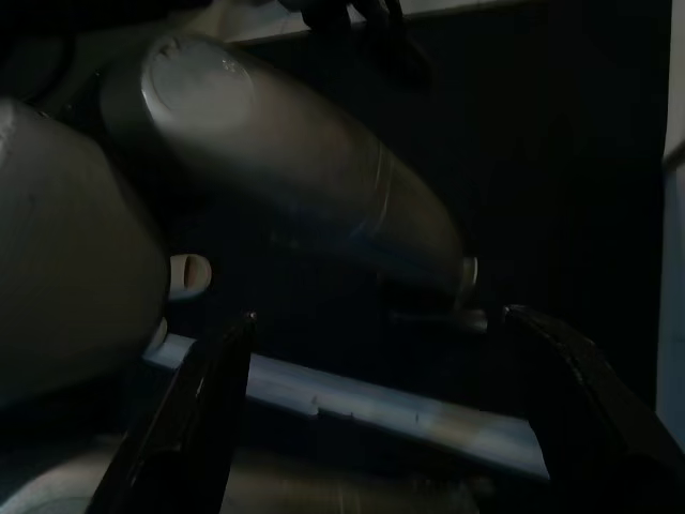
<question>Depth ordering question: pixel x=634, y=395 in front of pixel x=78, y=229 relative to the camera? Return a boolean.</question>
<answer>true</answer>
<question>Depth ordering question: pixel x=174, y=133 in front of pixel x=350, y=165 relative to the camera? Return a boolean.</question>
<answer>true</answer>
<question>Depth ordering question: pixel x=218, y=185 in front of pixel x=90, y=153 relative to the camera? Return a boolean.</question>
<answer>false</answer>
<question>How much distance separates the camera from pixel x=154, y=305, in centimeters? No need to be exact. Tell me briefly.</question>
<answer>It's about 21 centimetres away.</answer>
<question>Please compute the straight-line distance between pixel x=90, y=153 and pixel x=78, y=229. Answer in centimeters. No need to be exact. Tell me briefly.</question>
<answer>Roughly 4 centimetres in a straight line.</answer>
